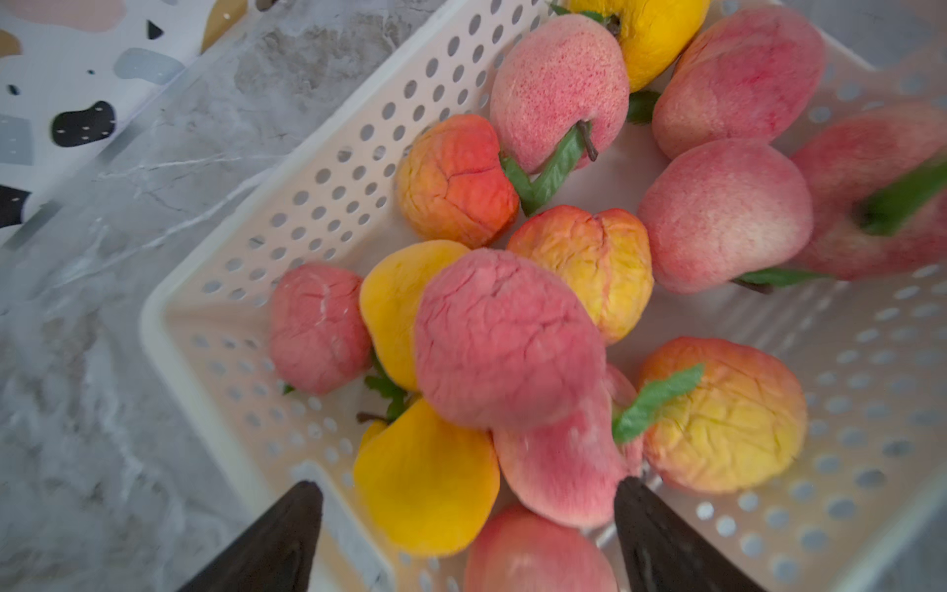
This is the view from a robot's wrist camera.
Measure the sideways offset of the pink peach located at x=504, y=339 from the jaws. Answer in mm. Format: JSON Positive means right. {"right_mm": 10}
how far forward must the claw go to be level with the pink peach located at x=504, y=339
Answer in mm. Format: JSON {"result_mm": 17}
